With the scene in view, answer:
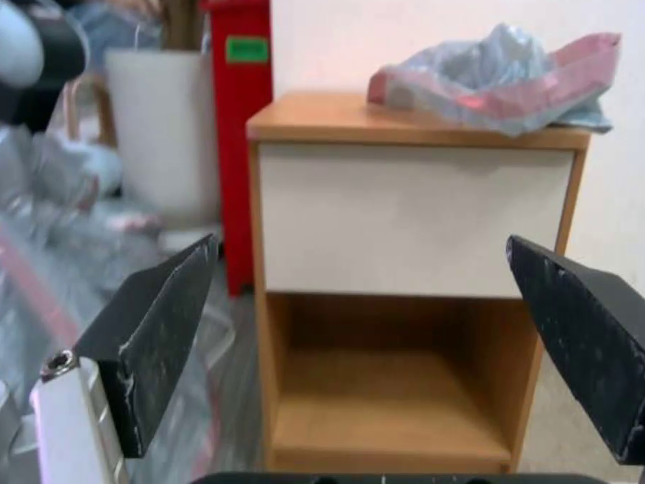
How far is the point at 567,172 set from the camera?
0.389m

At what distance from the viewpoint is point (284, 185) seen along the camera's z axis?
412 mm

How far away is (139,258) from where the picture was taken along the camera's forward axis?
78.6cm

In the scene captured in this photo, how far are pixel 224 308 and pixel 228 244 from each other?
13.2cm

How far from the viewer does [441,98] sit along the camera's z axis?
36.7 centimetres

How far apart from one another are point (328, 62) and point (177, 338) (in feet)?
2.195

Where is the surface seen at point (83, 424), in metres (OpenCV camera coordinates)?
(-0.041, 0.024, 0.061)

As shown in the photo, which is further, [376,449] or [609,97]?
[609,97]

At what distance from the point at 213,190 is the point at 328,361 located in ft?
1.987

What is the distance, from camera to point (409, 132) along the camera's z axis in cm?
37.4

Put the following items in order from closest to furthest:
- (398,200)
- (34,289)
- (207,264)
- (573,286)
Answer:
(573,286) → (207,264) → (398,200) → (34,289)

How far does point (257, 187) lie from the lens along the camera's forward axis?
1.369ft

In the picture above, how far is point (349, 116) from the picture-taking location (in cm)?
43.9

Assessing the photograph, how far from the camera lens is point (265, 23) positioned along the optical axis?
2.667 ft

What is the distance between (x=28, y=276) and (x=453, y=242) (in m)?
0.593

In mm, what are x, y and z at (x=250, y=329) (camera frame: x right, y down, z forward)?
(-180, 166, 889)

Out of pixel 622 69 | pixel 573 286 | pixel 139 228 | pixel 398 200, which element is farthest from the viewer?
pixel 139 228

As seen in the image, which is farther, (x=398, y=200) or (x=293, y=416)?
(x=293, y=416)

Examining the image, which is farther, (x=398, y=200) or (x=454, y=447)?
(x=454, y=447)

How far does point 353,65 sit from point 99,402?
697 millimetres

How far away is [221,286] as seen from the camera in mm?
1048

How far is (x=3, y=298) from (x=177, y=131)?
559 millimetres

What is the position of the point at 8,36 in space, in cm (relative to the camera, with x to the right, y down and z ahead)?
(-82.4, -40.4, 92.5)
